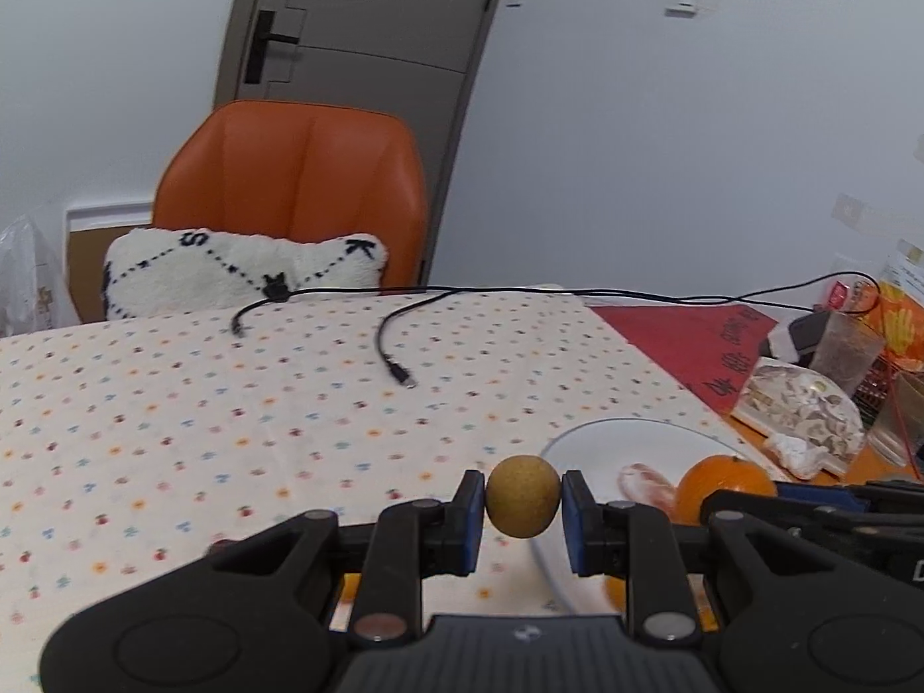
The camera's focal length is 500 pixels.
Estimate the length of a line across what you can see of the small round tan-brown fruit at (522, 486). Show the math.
True span: about 2.7 cm
Opposite edges: (522, 455), (522, 538)
Span in pixels = 538 - 455 = 83 px
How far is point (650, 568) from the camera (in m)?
0.078
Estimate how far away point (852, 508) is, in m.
0.164
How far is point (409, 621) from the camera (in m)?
0.060
